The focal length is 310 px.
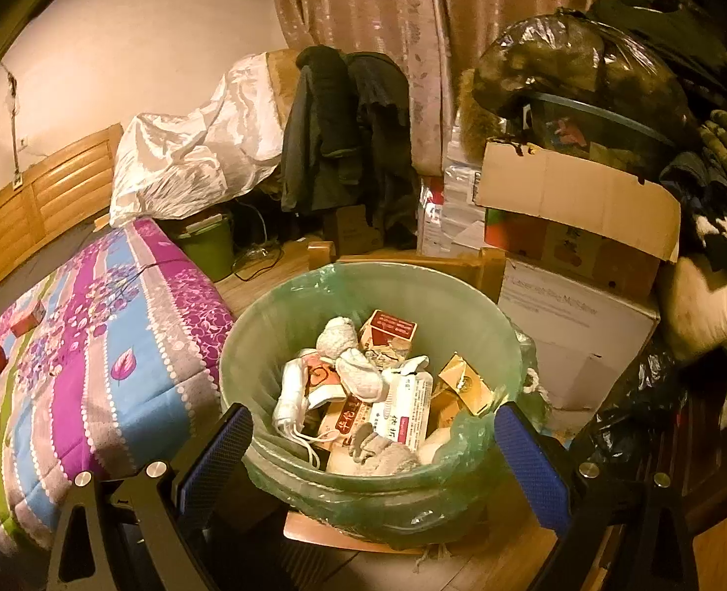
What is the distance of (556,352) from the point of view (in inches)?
22.27

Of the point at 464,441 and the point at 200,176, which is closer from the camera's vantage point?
the point at 464,441

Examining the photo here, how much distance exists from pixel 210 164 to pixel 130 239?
674 mm

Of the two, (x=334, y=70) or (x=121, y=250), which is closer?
(x=121, y=250)

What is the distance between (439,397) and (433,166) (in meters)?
1.066

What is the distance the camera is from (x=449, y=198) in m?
0.906

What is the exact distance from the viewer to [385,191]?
126.2 centimetres

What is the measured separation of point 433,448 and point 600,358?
1.732 ft

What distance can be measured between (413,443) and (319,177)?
1125 mm

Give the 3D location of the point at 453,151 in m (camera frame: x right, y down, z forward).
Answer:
(0.272, -0.450, 0.837)

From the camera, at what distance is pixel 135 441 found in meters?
0.204

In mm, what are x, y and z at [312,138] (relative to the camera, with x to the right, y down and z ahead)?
(-200, -613, 1066)

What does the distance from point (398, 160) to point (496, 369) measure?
3.596 ft

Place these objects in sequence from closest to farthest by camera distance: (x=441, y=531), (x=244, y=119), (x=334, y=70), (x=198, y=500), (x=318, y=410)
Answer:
(x=198, y=500) < (x=441, y=531) < (x=318, y=410) < (x=334, y=70) < (x=244, y=119)

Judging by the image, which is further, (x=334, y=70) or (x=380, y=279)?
(x=334, y=70)

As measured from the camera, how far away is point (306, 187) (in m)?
1.164

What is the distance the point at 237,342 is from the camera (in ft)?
0.833

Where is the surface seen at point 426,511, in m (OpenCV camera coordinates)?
(0.037, 0.130, 0.148)

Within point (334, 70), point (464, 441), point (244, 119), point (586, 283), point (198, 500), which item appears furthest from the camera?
point (244, 119)

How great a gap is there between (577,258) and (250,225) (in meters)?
1.454

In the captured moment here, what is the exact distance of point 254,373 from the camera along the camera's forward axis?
0.852ft

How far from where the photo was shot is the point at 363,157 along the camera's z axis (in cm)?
113.6

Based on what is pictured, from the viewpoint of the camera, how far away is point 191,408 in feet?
0.837
